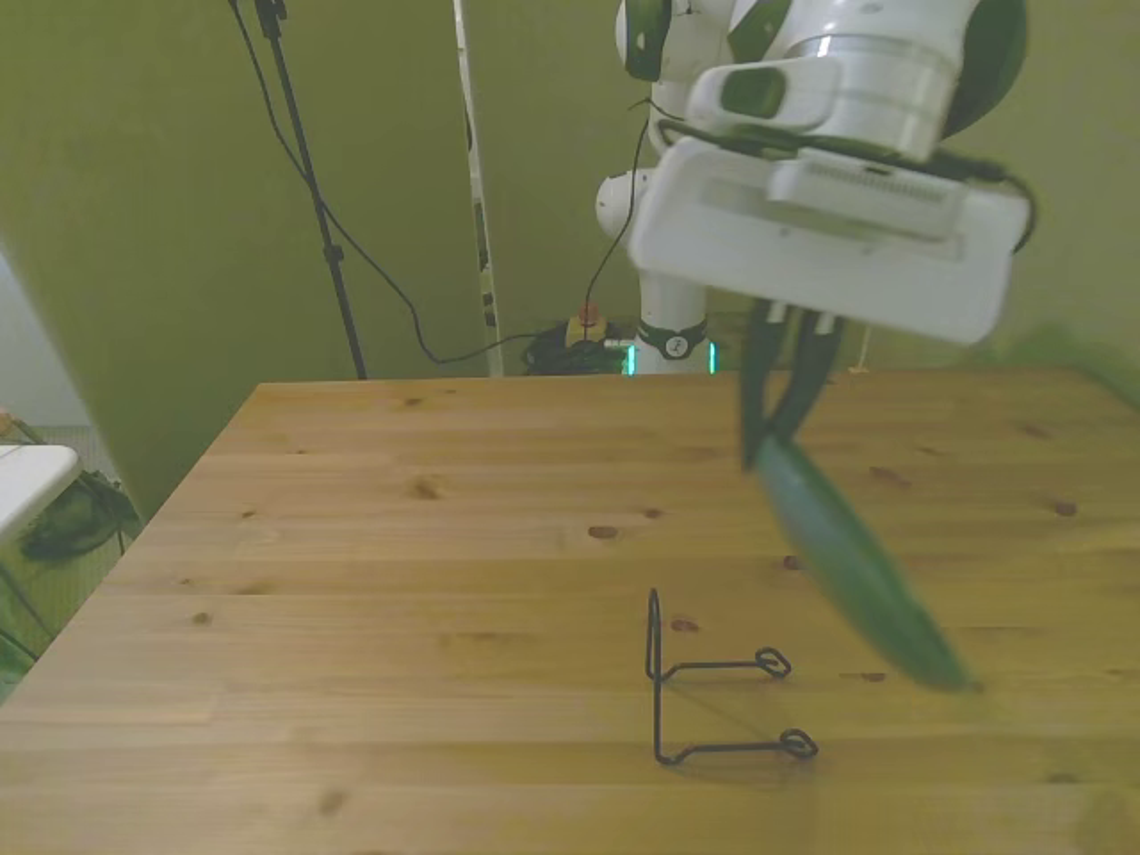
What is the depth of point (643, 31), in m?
0.73
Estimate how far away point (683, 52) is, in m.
0.75
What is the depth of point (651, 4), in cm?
71.8
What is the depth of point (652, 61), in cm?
75.6
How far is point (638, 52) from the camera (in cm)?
75.1
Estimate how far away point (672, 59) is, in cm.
75.4
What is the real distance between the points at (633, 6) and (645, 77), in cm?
7.4
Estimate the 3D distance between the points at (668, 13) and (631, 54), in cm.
5.5
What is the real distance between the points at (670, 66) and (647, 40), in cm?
4.1
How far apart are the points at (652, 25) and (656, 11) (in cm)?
1.5
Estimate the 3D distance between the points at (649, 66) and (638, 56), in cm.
1.7
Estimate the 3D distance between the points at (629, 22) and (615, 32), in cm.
3.3
